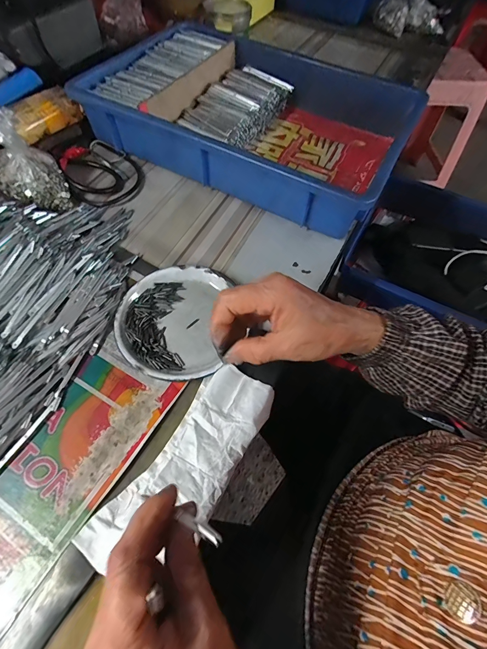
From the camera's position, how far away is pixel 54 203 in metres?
0.42

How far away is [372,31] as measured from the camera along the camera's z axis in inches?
33.01

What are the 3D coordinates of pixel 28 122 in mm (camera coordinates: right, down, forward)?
(-282, -265, 429)

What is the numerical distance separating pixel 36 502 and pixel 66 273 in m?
0.21

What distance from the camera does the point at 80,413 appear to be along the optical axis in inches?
11.68

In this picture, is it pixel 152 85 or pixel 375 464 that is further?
pixel 152 85

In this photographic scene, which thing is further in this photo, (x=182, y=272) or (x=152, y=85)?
(x=152, y=85)

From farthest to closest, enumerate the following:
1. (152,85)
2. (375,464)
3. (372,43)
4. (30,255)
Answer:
(372,43) → (152,85) → (375,464) → (30,255)

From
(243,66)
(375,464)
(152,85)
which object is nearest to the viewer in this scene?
(375,464)

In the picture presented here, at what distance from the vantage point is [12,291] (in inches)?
12.38

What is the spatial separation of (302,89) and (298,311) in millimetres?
513

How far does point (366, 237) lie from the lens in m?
0.59

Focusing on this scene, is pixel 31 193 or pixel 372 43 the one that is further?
pixel 372 43

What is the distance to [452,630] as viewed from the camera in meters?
0.19

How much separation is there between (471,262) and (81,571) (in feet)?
2.37

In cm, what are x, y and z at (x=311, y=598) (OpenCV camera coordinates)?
(6.1, 24.7, 29.5)

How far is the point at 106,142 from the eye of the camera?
1.607ft

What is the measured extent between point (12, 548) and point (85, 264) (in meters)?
0.26

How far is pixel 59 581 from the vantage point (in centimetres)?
23.1

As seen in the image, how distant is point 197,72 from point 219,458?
553 mm

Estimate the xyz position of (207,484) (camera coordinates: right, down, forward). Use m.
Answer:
(-0.029, 0.128, 0.262)

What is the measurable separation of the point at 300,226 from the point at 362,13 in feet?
2.49

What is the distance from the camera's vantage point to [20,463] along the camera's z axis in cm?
27.2
